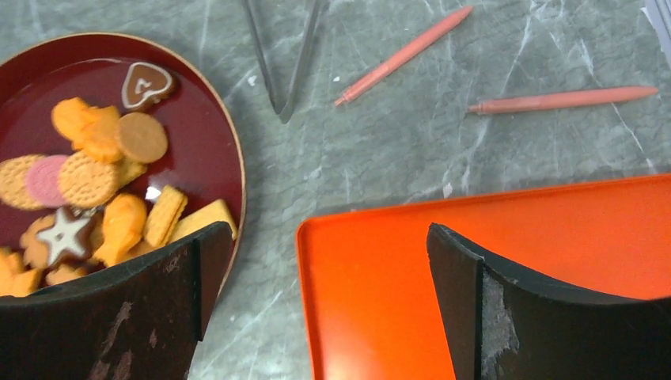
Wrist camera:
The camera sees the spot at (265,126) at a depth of 11.8 in.
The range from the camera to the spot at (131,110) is 11.8 in.
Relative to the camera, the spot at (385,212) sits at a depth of 10.7 in.
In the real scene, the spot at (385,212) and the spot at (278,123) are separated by 4.7 in, point to point.
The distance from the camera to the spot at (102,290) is 2.9 in.
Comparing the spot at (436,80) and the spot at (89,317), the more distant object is the spot at (436,80).
